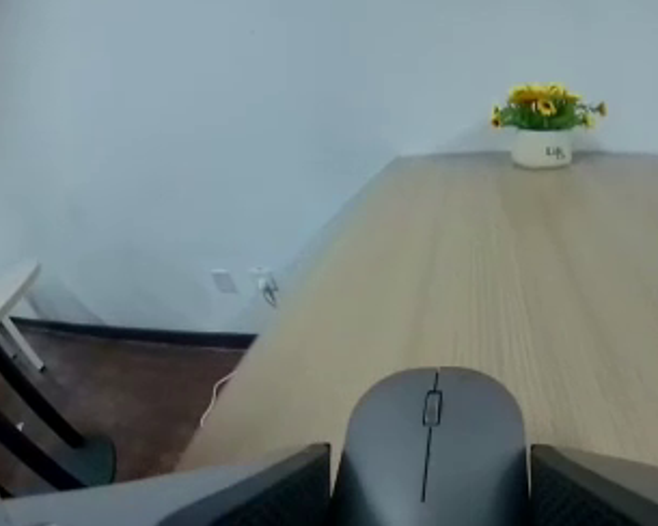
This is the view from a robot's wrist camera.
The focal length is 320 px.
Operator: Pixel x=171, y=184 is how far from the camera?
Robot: 1185 millimetres
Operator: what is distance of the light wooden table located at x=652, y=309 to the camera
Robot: 189 millimetres
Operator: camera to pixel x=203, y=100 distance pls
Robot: 978 millimetres
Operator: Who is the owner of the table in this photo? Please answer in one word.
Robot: Unknown
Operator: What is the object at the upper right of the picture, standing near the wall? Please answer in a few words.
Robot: A white pot of yellow flowers
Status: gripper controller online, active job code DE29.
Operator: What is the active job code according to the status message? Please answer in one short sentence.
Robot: The active job code is DE29.
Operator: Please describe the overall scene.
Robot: A light wooden table stands against a pale wall, with a grey computer mouse in the foreground between the gripper's fingers and a white pot of yellow flowers at the far end. To the left, there is a dark reddish-brown floor, part of a white piece of furniture and some dark curved legs. A wall outlet with something plugged into it is visible beside the table.
